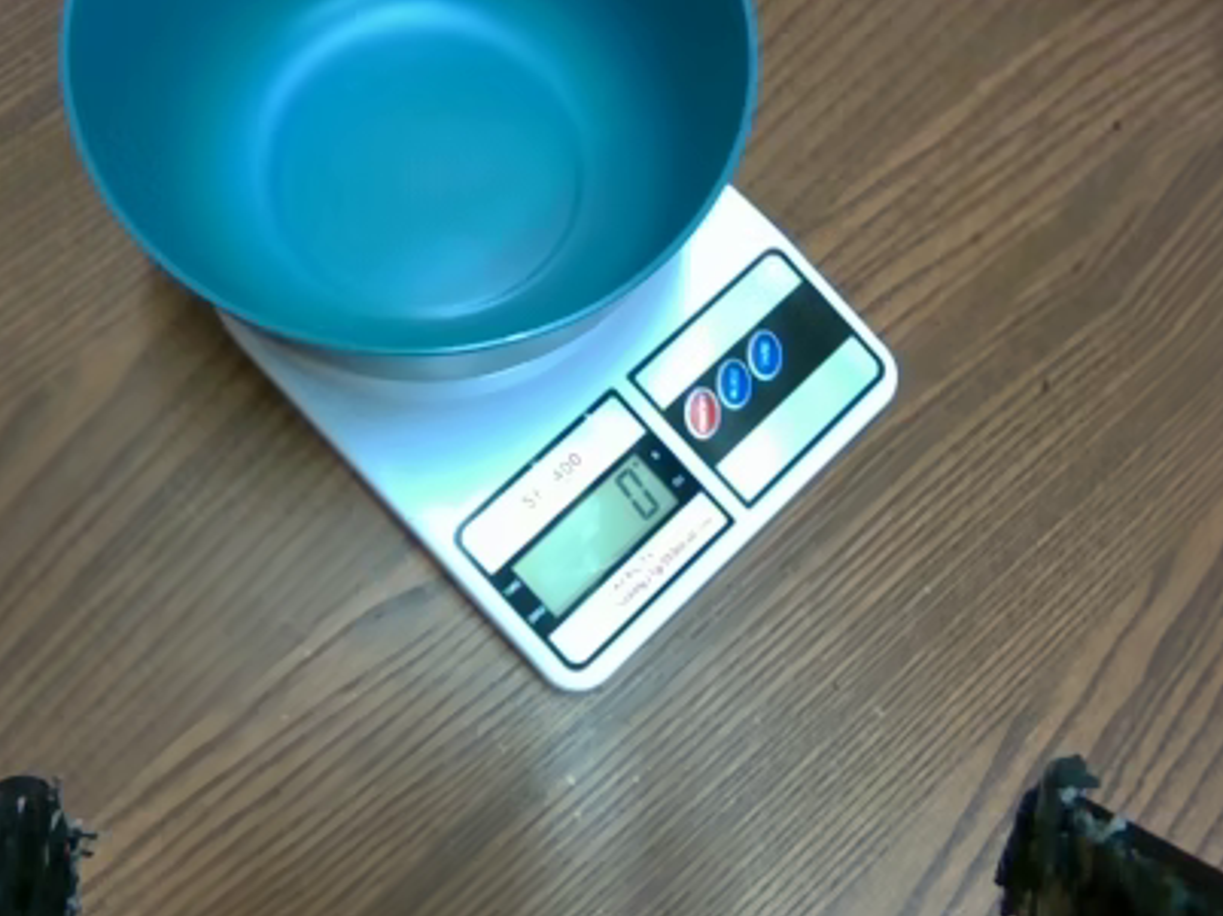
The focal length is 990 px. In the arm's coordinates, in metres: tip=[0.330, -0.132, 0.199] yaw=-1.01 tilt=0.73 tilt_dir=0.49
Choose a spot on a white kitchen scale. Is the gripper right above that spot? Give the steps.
White kitchen scale: pixel (588, 470)
Where the gripper would land: (510, 786)
Error right in the image ~ 0.022 m
Error up in the image ~ 0.091 m
Image right, in the arm's axes = (cos(yaw), sin(yaw)) = (cos(-1.01), sin(-1.01)) = (0.532, -0.847)
Image up, in the arm's axes = (-sin(yaw), cos(yaw)) = (0.847, 0.532)
Move = error right * image right + error up * image up = 0.022 * (0.532, -0.847) + 0.091 * (0.847, 0.532) = (0.089, 0.030) m
New position = tip + move = (0.330, -0.132) + (0.089, 0.030) = (0.419, -0.102) m
Length of the move = sqrt(0.089**2 + 0.030**2) = 0.094 m
Lined up (within 0.02 m)? 0.094 >= 0.02, so no
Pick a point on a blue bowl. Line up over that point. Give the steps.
Blue bowl: pixel (412, 123)
Where the gripper would land: (510, 786)
Error right in the image ~ -0.033 m
Error up in the image ~ 0.193 m
Image right, in the arm's axes = (cos(yaw), sin(yaw)) = (cos(-1.01), sin(-1.01)) = (0.532, -0.847)
Image up, in the arm's axes = (-sin(yaw), cos(yaw)) = (0.847, 0.532)
Move = error right * image right + error up * image up = -0.033 * (0.532, -0.847) + 0.193 * (0.847, 0.532) = (0.146, 0.131) m
New position = tip + move = (0.330, -0.132) + (0.146, 0.131) = (0.476, -0.001) m
Length of the move = sqrt(0.146**2 + 0.131**2) = 0.196 m
Already lined up (within 0.02 m)? 0.196 >= 0.02, so no
